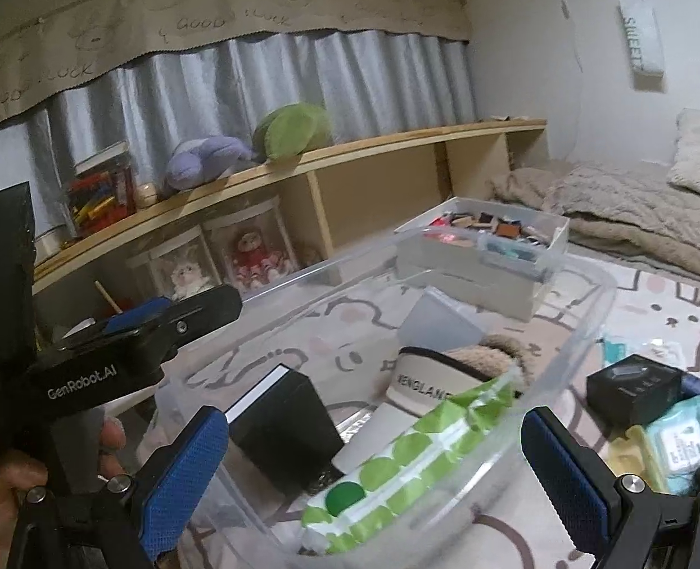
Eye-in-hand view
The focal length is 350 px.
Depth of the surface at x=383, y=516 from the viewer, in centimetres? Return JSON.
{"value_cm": 16.6}
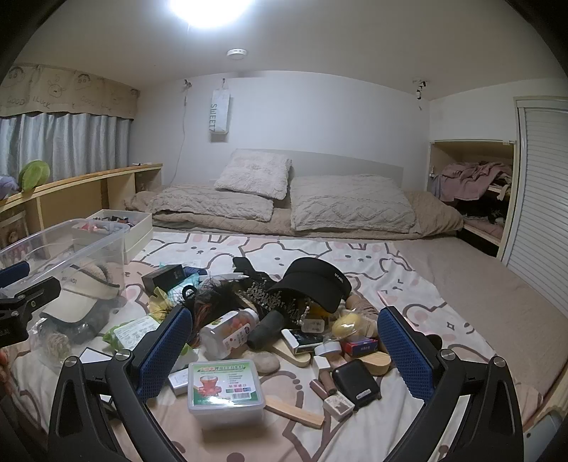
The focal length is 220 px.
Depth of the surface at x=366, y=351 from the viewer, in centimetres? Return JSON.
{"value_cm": 34.6}
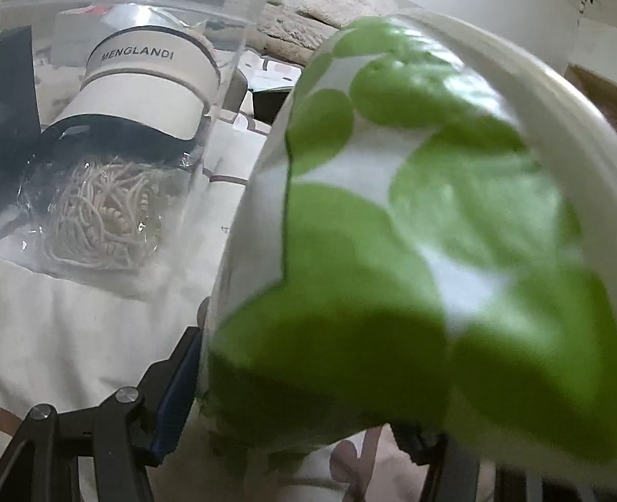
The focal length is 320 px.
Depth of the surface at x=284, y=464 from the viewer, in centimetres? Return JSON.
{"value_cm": 12.8}
